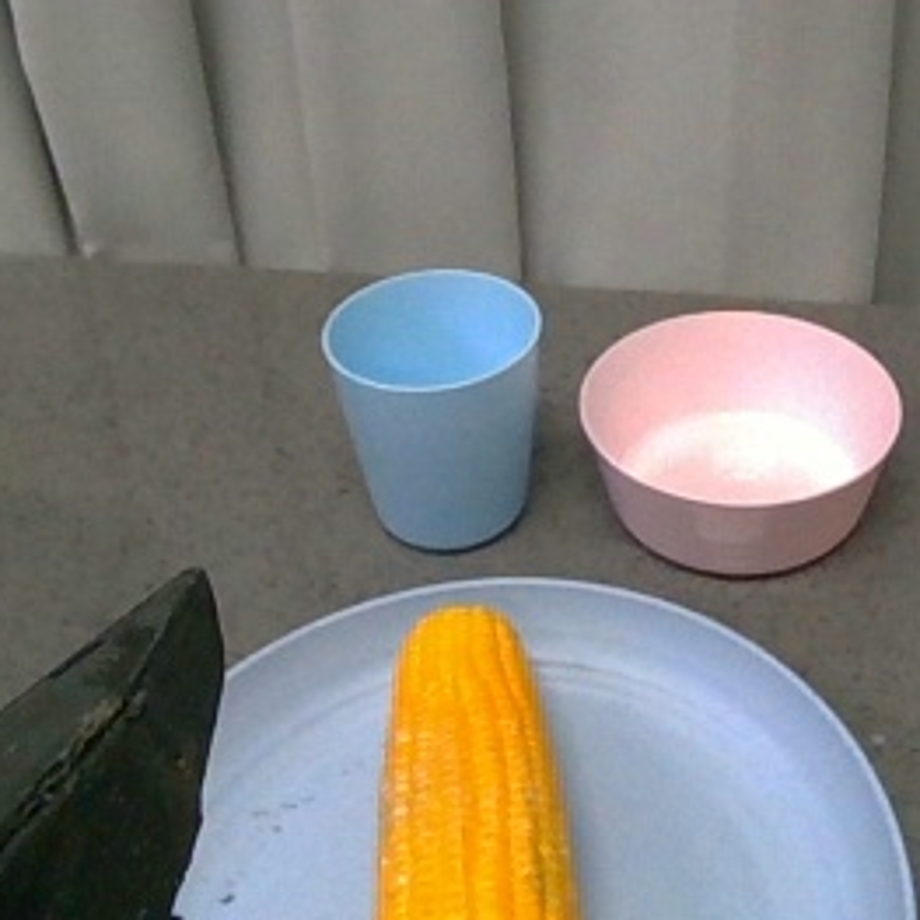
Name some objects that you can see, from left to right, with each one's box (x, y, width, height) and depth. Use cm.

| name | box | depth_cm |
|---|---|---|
| blue cup | [322, 269, 220, 284] | 53.0 |
| pink bowl | [581, 311, 322, 266] | 56.2 |

